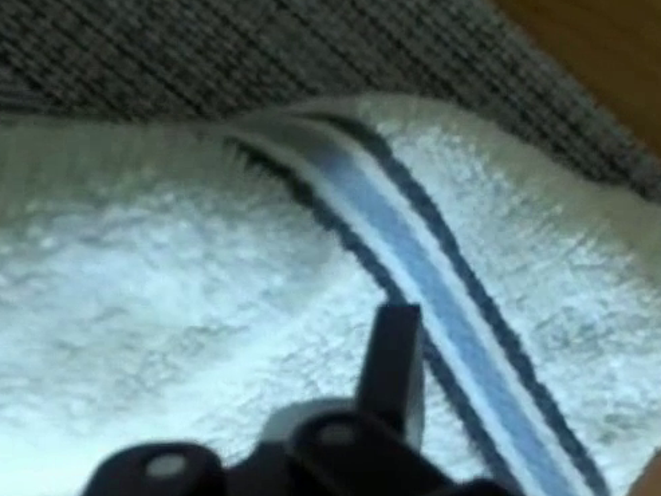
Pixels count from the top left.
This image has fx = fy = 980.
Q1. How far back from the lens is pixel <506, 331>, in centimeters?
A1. From where the picture was taken, pixel <506, 331> is about 17.9 centimeters away.

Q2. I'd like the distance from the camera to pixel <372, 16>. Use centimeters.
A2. Looking through the camera, pixel <372, 16> is about 18.1 centimeters away.

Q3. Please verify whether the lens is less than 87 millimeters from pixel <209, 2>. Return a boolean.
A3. false

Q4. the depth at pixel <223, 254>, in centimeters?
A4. The estimated depth of pixel <223, 254> from the camera is 17.2 centimeters.

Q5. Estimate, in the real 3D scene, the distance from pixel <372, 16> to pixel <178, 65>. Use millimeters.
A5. From pixel <372, 16> to pixel <178, 65> it is 36 millimeters.

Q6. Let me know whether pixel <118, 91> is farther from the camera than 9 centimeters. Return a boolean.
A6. true

